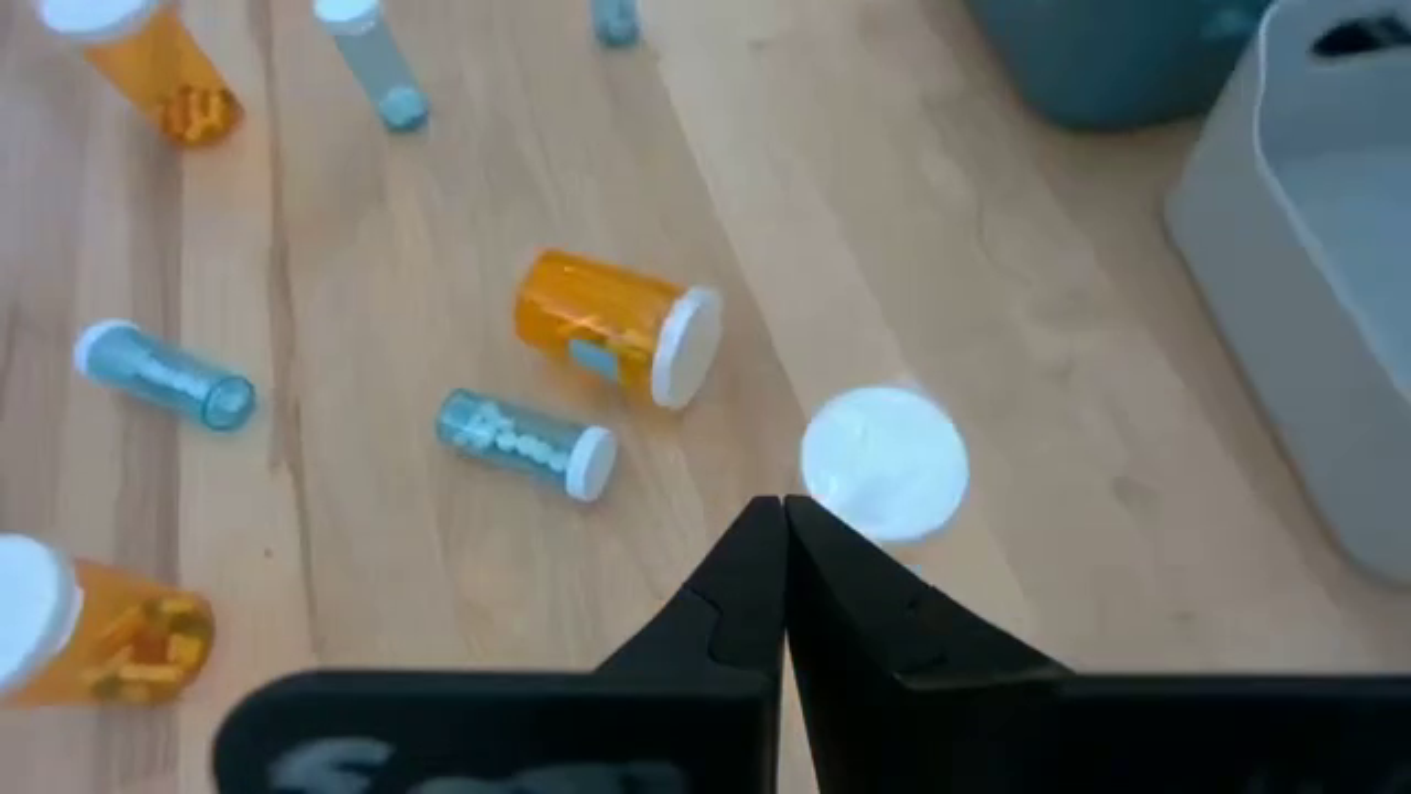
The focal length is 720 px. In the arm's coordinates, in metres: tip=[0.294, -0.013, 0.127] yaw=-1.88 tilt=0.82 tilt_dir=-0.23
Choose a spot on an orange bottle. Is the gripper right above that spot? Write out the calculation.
Orange bottle: pixel (625, 323)
Going straight down, the gripper lands at: (776, 647)
Offset right in the image ≈ -0.048 m
Offset up in the image ≈ 0.101 m
Image right, in the arm's axes = (cos(yaw), sin(yaw)) = (cos(-1.88), sin(-1.88)) = (-0.304, -0.953)
Image up, in the arm's axes = (-sin(yaw), cos(yaw)) = (0.953, -0.304)
Move = offset right · image right + offset up · image up = -0.048 · (-0.304, -0.953) + 0.101 · (0.953, -0.304) = (0.111, 0.015) m
New position = tip + move = (0.294, -0.013) + (0.111, 0.015) = (0.405, 0.002) m
Length of the move = √(0.111² + 0.015²) = 0.112 m
Lined up (within 0.02 m)? 0.112 ≥ 0.02, so no
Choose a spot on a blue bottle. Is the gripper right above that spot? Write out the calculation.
Blue bottle: pixel (124, 356)
Going straight down, the gripper lands at: (776, 647)
Offset right in the image ≈ -0.244 m
Offset up in the image ≈ 0.103 m
Image right, in the arm's axes = (cos(yaw), sin(yaw)) = (cos(-1.88), sin(-1.88)) = (-0.304, -0.953)
Image up, in the arm's axes = (-sin(yaw), cos(yaw)) = (0.953, -0.304)
Move = offset right · image right + offset up · image up = -0.244 · (-0.304, -0.953) + 0.103 · (0.953, -0.304) = (0.172, 0.201) m
New position = tip + move = (0.294, -0.013) + (0.172, 0.201) = (0.466, 0.188) m
Length of the move = √(0.172² + 0.201²) = 0.265 m
Lined up (within 0.02 m)? 0.265 ≥ 0.02, so no
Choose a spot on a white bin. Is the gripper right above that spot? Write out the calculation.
White bin: pixel (1275, 210)
Going straight down, the gripper lands at: (776, 647)
Offset right in the image ≈ 0.170 m
Offset up in the image ≈ 0.130 m
Image right, in the arm's axes = (cos(yaw), sin(yaw)) = (cos(-1.88), sin(-1.88)) = (-0.304, -0.953)
Image up, in the arm's axes = (-sin(yaw), cos(yaw)) = (0.953, -0.304)
Move = offset right · image right + offset up · image up = 0.170 · (-0.304, -0.953) + 0.130 · (0.953, -0.304) = (0.072, -0.202) m
New position = tip + move = (0.294, -0.013) + (0.072, -0.202) = (0.366, -0.215) m
Length of the move = √(0.072² + (-0.202)²) = 0.214 m
Lined up (within 0.02 m)? 0.214 ≥ 0.02, so no
